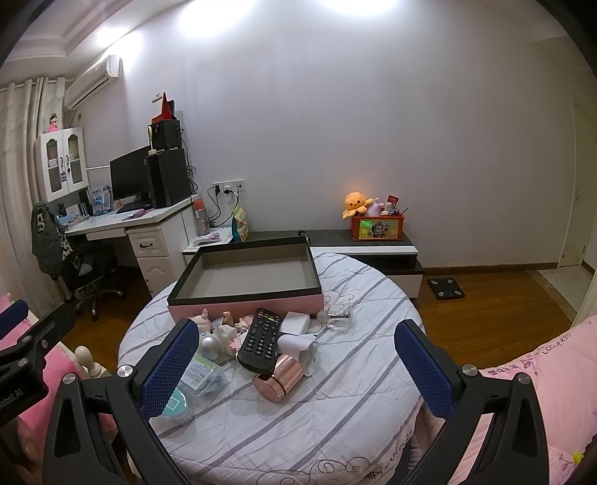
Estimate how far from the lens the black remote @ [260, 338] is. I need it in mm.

The camera is 291 mm from the black remote @ [260, 338].

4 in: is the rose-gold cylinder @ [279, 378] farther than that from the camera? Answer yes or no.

yes

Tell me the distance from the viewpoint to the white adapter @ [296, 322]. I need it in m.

Roughly 0.36 m from the viewpoint.

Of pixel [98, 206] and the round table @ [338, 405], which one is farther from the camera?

It's pixel [98, 206].

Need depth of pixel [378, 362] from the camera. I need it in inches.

Estimated at 11 in.

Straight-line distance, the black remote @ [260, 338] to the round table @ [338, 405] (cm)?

They're about 13 cm apart.

